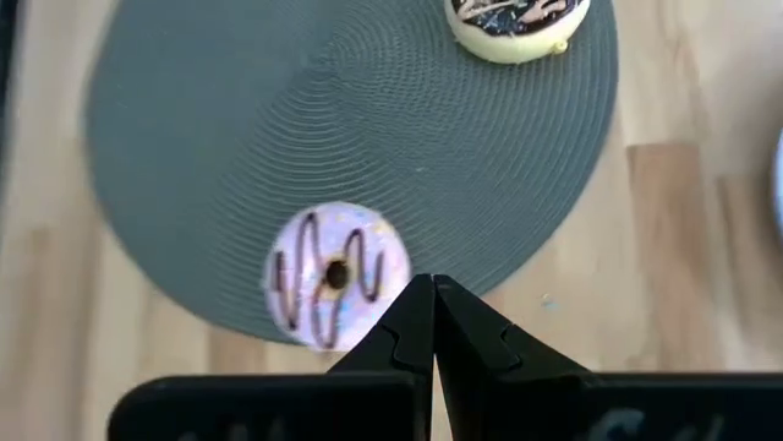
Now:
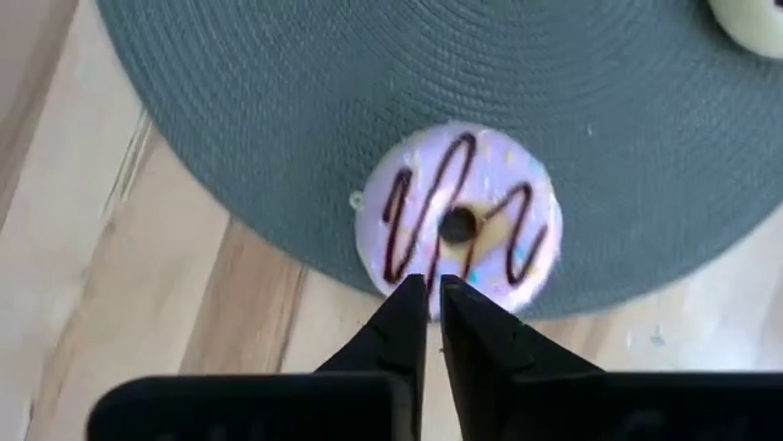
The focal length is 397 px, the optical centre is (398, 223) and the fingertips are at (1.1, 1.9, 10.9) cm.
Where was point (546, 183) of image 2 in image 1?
[373, 222]
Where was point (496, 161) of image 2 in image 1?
[332, 223]
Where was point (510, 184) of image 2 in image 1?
[347, 234]
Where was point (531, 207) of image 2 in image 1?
[366, 244]
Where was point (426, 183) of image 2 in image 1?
[293, 255]
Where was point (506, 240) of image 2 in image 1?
[356, 272]
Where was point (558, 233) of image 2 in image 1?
[396, 252]
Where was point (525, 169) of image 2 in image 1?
[355, 219]
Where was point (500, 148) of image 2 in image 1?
[334, 213]
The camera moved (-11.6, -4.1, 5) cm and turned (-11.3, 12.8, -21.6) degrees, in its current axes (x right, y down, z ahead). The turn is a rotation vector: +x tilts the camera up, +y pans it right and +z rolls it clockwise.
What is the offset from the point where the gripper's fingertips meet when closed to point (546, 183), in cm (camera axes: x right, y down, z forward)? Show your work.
Same point in image 1: (373, 222)
Lens distortion: small
With the camera's turn undone = (373, 222) rotated by (11.3, -12.8, 21.6) degrees = (299, 115)
Shift in x = 299 - 546 = -247 px
Pixels from centre = 299 - 398 = -99 px
Depth = (focal length * move right - pixels from centre * move ahead) / shift = (397 * (-11.6) - (-99) * 5) / (-247) = (-4605.2 - (-495)) / (-247) = -4110.2 / (-247) = 16.6 cm
Right of the camera = (x - centre x) * depth / focal length = (546 - 398) * 16.6 / 397 = 6.2 cm
Down from the camera = (y - centre y) * depth / focal length = (183 - 223) * 16.6 / 397 = -1.7 cm
From the fingertips = (right, down, depth) - fingertips = (6.2, -1.7, 16.6) - (1.1, 1.9, 10.9) = (5.1, -3.6, 5.7) cm
Between the fingers? no
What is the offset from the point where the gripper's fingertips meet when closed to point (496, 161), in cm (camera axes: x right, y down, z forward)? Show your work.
Same point in image 1: (332, 223)
Lens distortion: small
With the camera's turn undone = (332, 223) rotated by (11.3, -12.8, 21.6) degrees = (255, 98)
Shift in x = 255 - 496 = -241 px
Pixels from centre = 255 - 398 = -143 px
Depth = (focal length * move right - pixels from centre * move ahead) / shift = (397 * (-11.6) - (-143) * 5) / (-241) = (-4605.2 - (-715)) / (-241) = -3890.2 / (-241) = 16.1 cm
Right of the camera = (x - centre x) * depth / focal length = (496 - 398) * 16.1 / 397 = 4.0 cm
Down from the camera = (y - centre y) * depth / focal length = (161 - 223) * 16.1 / 397 = -2.5 cm
From the fingertips = (right, down, depth) - fingertips = (4.0, -2.5, 16.1) - (1.1, 1.9, 10.9) = (2.9, -4.4, 5.2) cm
Between the fingers? no
